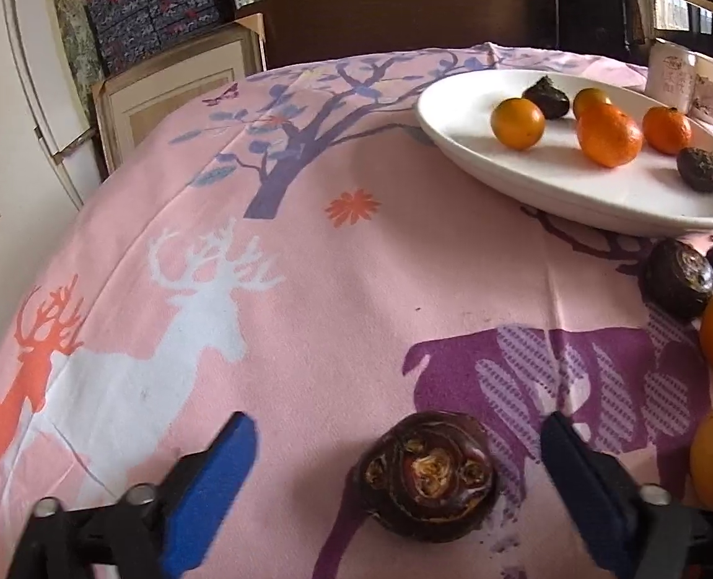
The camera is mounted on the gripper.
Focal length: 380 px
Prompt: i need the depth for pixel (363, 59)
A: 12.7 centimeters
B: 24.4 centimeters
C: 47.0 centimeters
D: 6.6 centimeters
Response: C

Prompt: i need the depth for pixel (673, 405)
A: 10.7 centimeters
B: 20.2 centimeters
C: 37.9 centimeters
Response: A

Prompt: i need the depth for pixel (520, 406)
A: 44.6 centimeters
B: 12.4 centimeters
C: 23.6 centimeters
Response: B

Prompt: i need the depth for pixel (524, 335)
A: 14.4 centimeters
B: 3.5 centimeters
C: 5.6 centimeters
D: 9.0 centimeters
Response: A

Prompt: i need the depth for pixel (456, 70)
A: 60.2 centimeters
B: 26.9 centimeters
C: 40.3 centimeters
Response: C

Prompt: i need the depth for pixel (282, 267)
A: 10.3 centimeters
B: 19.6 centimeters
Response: B

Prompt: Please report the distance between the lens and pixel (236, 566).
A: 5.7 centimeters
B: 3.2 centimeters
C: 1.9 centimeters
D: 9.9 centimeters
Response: D

